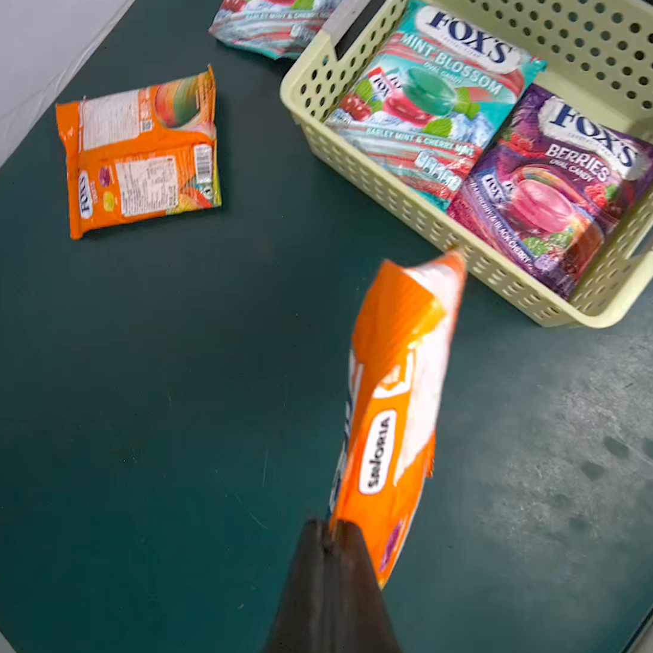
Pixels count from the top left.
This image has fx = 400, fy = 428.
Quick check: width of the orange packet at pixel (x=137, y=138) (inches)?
Approximately 5.4 inches.
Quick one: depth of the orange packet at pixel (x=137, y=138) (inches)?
Around 14.3 inches.
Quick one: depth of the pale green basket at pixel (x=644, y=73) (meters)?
0.322 meters.
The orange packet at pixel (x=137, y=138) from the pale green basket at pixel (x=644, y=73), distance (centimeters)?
Around 43.0 centimeters, point to point.
